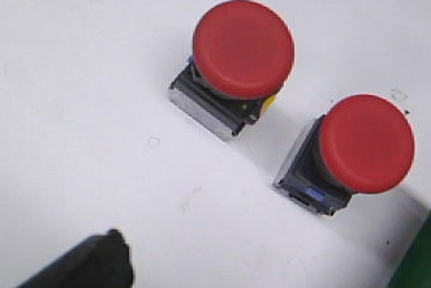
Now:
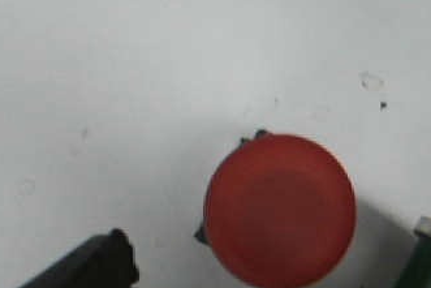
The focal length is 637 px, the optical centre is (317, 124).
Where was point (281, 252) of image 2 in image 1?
[368, 166]
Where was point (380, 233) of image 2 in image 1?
[402, 204]
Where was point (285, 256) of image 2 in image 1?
[370, 169]
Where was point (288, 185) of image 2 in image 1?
[373, 125]
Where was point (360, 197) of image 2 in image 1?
hidden
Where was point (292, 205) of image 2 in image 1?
[375, 137]
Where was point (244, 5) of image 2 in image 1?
[313, 32]
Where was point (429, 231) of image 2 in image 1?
out of view
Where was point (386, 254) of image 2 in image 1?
[405, 220]
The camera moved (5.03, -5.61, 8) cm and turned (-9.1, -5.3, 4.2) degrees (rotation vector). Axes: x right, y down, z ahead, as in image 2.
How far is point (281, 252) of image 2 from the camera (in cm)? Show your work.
Same point in image 1: (368, 166)
Lens distortion: small
With the camera's turn undone = (368, 166) rotated by (9.1, 5.3, -4.2) degrees = (427, 58)
Parallax in y = 58 - 252 = -194 px
Pixels from centre = 58 - 124 = -66 px
Depth = (focal length · move down - pixels from centre · move ahead) / parallax = (637 · (-5.61) - (-66) · 8) / (-194) = (-3573.57 - (-528)) / (-194) = -3045.57 / (-194) = 15.7 cm
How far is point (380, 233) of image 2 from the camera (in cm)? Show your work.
Same point in image 1: (402, 204)
Lens distortion: small
With the camera's turn undone = (402, 204) rotated by (9.1, 5.3, -4.2) degrees = (464, 94)
Parallax in y = 94 - 233 = -139 px
Pixels from centre = 94 - 124 = -30 px
Depth = (focal length · move down - pixels from centre · move ahead) / parallax = (637 · (-5.61) - (-30) · 8) / (-139) = (-3573.57 - (-240)) / (-139) = -3333.57 / (-139) = 24.0 cm
